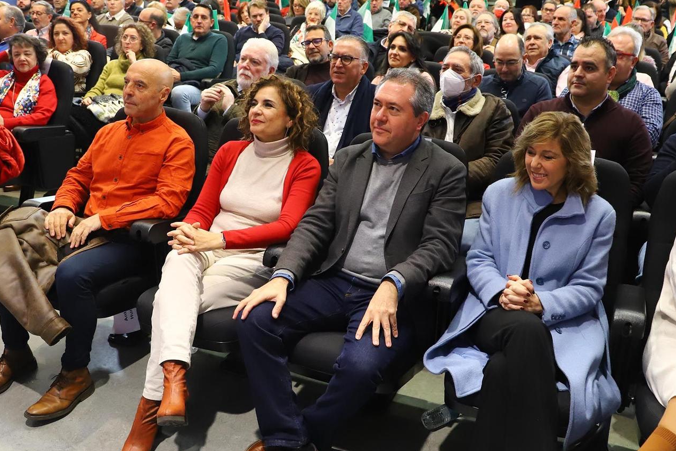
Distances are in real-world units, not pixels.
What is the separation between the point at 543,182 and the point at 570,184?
0.28 ft

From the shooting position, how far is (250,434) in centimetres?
234

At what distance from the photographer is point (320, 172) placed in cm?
256

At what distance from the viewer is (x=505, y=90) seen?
12.4 ft

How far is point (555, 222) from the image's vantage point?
2.11 meters

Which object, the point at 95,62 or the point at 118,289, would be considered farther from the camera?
the point at 95,62

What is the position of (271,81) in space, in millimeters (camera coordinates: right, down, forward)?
(-241, -519, 2481)

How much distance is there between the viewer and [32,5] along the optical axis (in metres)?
5.37

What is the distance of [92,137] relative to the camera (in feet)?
14.5

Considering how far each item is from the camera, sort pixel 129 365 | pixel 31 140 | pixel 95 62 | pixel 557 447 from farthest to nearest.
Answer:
pixel 95 62 > pixel 31 140 > pixel 129 365 > pixel 557 447

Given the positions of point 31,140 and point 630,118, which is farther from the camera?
point 31,140

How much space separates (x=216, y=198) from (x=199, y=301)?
1.66ft

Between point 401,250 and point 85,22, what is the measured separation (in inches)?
176

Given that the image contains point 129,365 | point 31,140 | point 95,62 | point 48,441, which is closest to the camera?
point 48,441

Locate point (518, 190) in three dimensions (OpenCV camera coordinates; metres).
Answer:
(0.56, -0.11, 2.18)

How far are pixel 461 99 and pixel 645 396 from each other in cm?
153

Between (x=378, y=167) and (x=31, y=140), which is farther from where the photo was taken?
(x=31, y=140)

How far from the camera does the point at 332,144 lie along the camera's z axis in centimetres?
333

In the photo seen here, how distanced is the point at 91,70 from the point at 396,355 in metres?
3.35

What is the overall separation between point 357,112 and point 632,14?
4383 millimetres

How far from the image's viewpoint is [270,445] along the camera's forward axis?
2.05 metres

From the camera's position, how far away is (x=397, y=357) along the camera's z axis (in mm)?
2071

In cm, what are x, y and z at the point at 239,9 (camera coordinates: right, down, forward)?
(-117, -257, 811)
